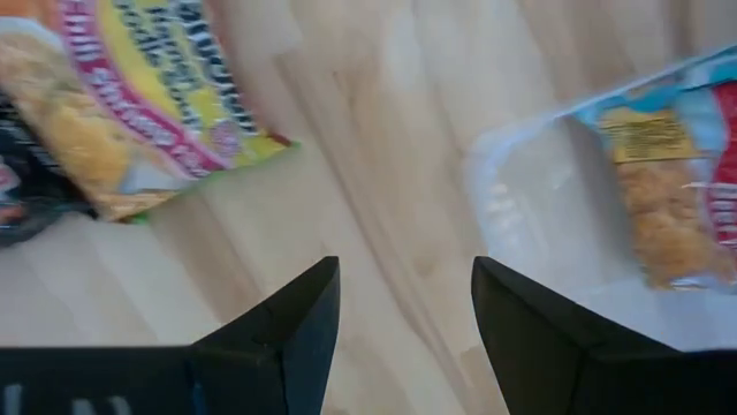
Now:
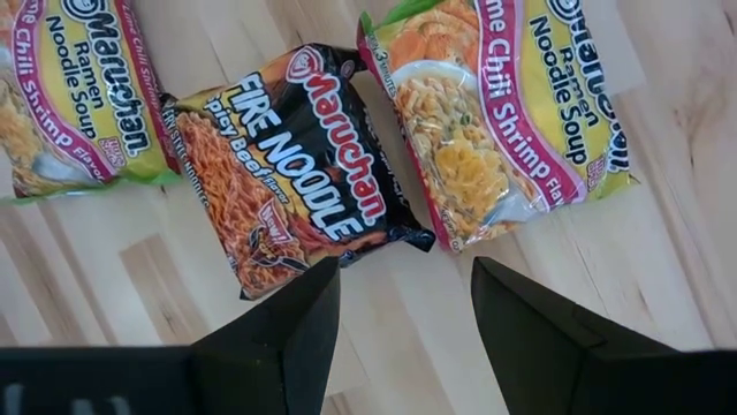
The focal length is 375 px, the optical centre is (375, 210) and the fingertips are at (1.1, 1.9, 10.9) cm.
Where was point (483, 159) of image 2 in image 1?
[94, 128]
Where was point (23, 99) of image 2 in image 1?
out of view
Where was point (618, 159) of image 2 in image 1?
[246, 125]
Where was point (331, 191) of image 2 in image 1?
out of view
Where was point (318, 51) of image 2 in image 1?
out of view
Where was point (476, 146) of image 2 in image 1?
[82, 115]
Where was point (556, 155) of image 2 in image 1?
[173, 121]
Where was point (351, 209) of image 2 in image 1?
out of view
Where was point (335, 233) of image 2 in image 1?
out of view
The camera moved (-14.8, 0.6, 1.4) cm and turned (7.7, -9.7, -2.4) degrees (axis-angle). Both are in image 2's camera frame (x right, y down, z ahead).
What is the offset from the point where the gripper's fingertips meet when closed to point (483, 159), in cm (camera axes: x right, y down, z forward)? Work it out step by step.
In image 1: (94, 128)
Lens distortion: small
With the camera's turn undone = (94, 128) rotated by (-7.7, 9.7, 2.4) degrees = (189, 176)
Parallax in x = 189 - 483 = -294 px
Pixels from centre = 189 - 375 = -186 px
Depth = (focal length × move right - pixels from centre × move ahead) / parallax = (375 × (-14.8) - (-186) × 1.4) / (-294) = (-5550 - (-260.4)) / (-294) = -5289.6 / (-294) = 18.0 cm
Right of the camera = (x - centre x) × depth / focal length = (483 - 375) × 18.0 / 375 = 5.2 cm
Down from the camera = (y - centre y) × depth / focal length = (159 - 210) × 18.0 / 375 = -2.4 cm
From the fingertips = (right, down, depth) - fingertips = (5.2, -2.4, 18.0) - (1.1, 1.9, 10.9) = (4.1, -4.3, 7.1) cm
Between the fingers? no
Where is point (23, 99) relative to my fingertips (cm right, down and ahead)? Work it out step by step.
In image 1: out of view, so can't triangulate
Depth by eye ≈ 22.0 cm
Right of the camera ≈ -20.9 cm
Down from the camera ≈ -6.6 cm
From the fingertips = (right, down, depth) - fingertips = (-20.9, -6.6, 22.0) - (1.1, 1.9, 10.9) = (-22.0, -8.5, 11.1) cm
Between the fingers? no
